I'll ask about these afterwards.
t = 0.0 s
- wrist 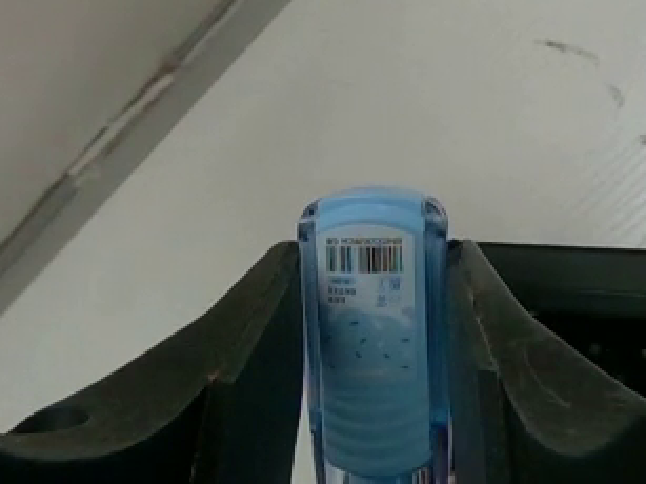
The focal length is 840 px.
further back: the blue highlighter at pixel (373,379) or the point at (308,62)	the point at (308,62)
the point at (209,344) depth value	10 cm
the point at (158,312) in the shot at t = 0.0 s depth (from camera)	42 cm
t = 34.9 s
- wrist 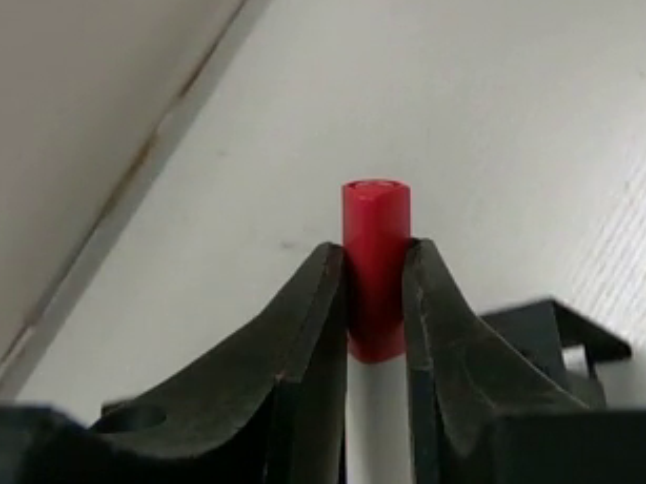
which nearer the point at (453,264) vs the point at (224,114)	the point at (453,264)
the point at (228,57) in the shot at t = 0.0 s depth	42 cm
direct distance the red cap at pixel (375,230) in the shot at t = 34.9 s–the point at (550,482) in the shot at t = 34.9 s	11 cm
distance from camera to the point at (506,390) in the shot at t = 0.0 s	8 cm
